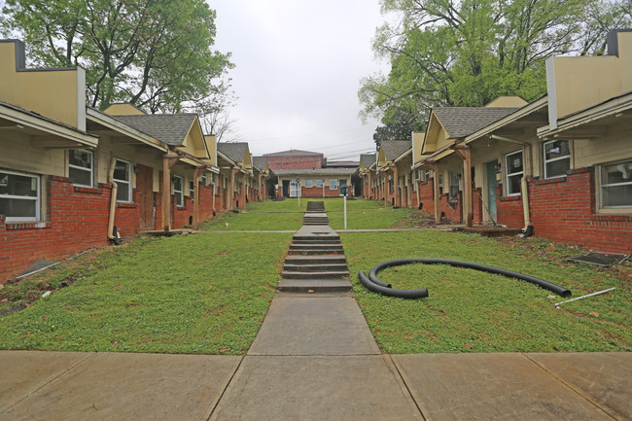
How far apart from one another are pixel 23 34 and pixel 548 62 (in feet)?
80.7

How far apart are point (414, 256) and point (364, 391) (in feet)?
16.5

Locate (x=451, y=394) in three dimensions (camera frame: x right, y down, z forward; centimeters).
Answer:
(114, 155, 254)

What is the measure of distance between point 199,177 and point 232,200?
654 centimetres

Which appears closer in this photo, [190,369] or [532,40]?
[190,369]

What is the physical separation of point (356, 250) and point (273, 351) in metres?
4.91

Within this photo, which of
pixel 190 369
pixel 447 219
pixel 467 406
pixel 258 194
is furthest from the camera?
pixel 258 194

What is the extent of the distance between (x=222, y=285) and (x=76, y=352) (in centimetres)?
236

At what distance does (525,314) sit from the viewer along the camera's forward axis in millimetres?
4164

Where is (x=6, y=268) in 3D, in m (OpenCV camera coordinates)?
(-6.06, 1.14, 5.88)

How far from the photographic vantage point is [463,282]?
5.42 metres

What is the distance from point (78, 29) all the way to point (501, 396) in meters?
25.1

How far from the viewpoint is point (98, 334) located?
3807 millimetres

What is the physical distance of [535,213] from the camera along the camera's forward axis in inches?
349

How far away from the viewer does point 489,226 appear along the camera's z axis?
37.4 feet

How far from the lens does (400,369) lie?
116 inches

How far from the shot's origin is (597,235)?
22.4ft

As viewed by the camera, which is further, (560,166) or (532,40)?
(532,40)

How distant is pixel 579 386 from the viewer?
2.64 metres

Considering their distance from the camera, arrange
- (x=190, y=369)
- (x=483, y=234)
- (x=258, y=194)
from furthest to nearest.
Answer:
1. (x=258, y=194)
2. (x=483, y=234)
3. (x=190, y=369)

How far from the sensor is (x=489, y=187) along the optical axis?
39.7ft

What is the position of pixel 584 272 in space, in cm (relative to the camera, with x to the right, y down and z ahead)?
(517, 120, 578)

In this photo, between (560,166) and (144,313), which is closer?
(144,313)
